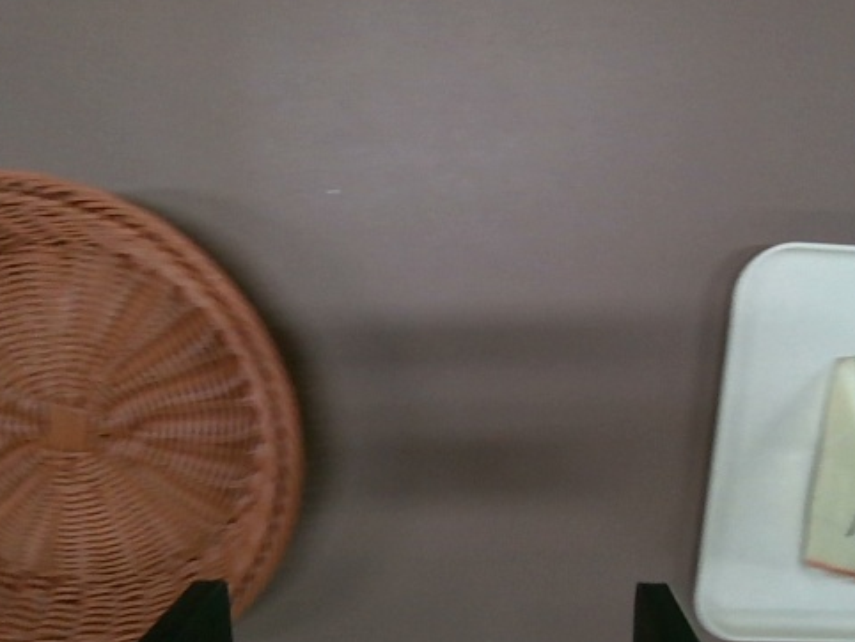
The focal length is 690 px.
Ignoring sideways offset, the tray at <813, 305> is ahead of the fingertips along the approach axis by 26.9 cm.
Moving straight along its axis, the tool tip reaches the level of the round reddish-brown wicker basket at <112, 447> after 25.4 cm.
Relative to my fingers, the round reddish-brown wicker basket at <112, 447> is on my left.
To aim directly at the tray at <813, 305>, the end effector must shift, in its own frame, up.
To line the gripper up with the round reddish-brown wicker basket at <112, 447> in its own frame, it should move 21.7 cm to the left and 3.6 cm down.
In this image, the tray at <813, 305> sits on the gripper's right.
